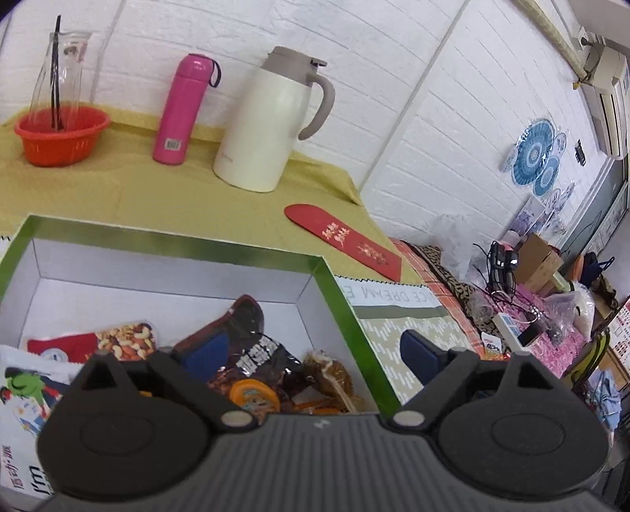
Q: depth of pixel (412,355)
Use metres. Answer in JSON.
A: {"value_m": 0.125}
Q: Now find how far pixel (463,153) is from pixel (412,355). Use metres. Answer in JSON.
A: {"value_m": 0.847}
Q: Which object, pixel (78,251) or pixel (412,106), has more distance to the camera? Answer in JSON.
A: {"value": "pixel (412,106)"}
